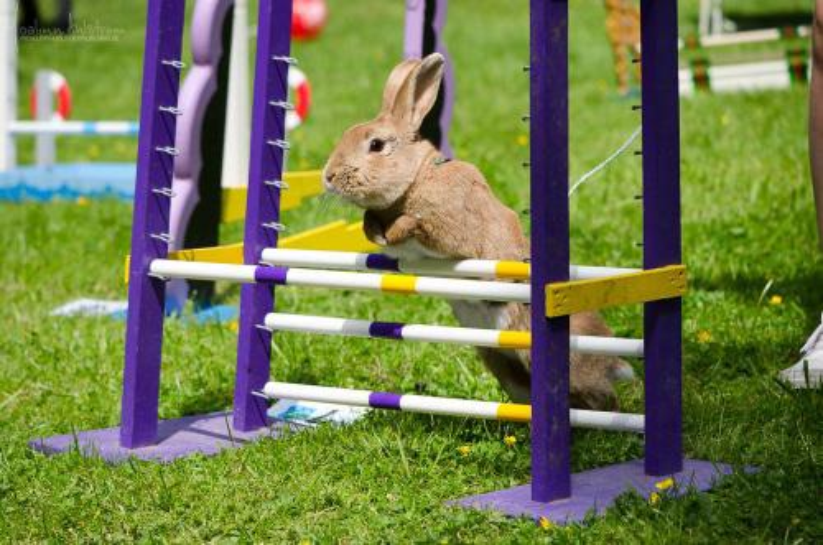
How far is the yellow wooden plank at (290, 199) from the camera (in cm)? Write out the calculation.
Endpoints: (222, 204), (321, 184)
Physical size ≈ 32.5 cm
Size in pixels = √((321 − 222)² + (204 − 184)²) = 101 px
Focal length ≈ 2850 px
Depth = focal length × physical size / size in pixels = 2850 × 32.5 / 101 = 917.1 cm
